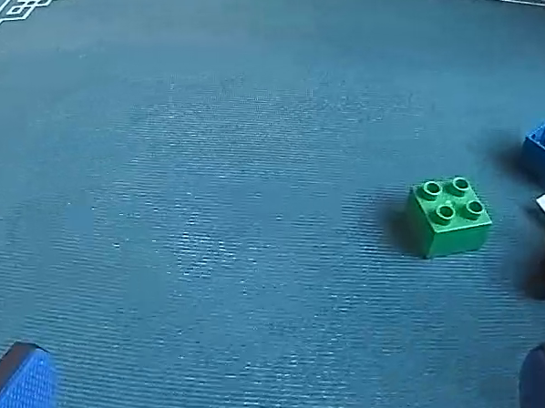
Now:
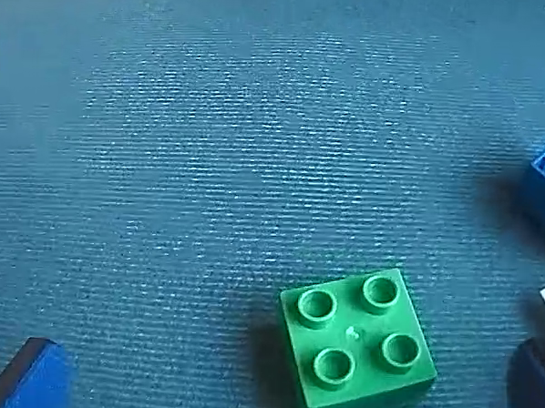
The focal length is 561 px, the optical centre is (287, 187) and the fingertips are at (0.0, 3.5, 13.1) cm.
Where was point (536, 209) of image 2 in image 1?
[529, 164]
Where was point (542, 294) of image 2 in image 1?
[536, 201]
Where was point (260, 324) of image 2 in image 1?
[387, 214]
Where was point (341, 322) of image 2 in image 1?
[444, 197]
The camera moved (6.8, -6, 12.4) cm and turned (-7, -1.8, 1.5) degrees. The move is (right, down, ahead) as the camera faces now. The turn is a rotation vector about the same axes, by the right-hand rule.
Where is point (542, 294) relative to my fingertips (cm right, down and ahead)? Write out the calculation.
In image 1: (536, 201)
Lens distortion: large, but it has little effect on this depth
Without the rotation = (536, 201) rotated by (7, 1.8, -1.5) degrees = (558, 125)
Shift in y = 125 − 294 = -169 px
Pixels from centre = 125 − 187 = -62 px
Depth = (focal length × move down − pixels from centre × move ahead) ÷ shift = (561 × (-6) − (-62) × 12.4) ÷ (-169) = (-3366 − (-768.8)) ÷ (-169) = -2597.2 ÷ (-169) = 15.4 cm
Right of the camera ≈ 7.7 cm
Down from the camera ≈ 3.2 cm
From the fingertips = (right, down, depth) − fingertips = (7.7, 3.2, 15.4) − (0.0, 3.5, 13.1) = (7.7, -0.3, 2.3) cm
Is that point where the fingertips would close? no
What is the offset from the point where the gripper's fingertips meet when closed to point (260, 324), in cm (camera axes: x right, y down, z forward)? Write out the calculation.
In image 1: (387, 214)
Lens distortion: small
Without the rotation = (387, 214) rotated by (7, 1.8, -1.5) degrees = (405, 142)
Shift in y = 142 − 324 = -182 px
Pixels from centre = 142 − 187 = -45 px
Depth = (focal length × move down − pixels from centre × move ahead) ÷ shift = (561 × (-6) − (-45) × 12.4) ÷ (-182) = (-3366 − (-558)) ÷ (-182) = -2808 ÷ (-182) = 15.4 cm
Right of the camera = (x − centre x) × depth ÷ focal length = (260 − 287) × 15.4 ÷ 561 = -0.7 cm
Down from the camera = (y − centre y) × depth ÷ focal length = (324 − 187) × 15.4 ÷ 561 = 3.8 cm
From the fingertips = (right, down, depth) − fingertips = (-0.7, 3.8, 15.4) − (0.0, 3.5, 13.1) = (-0.7, 0.3, 2.3) cm
Is that point where the fingertips would close? no
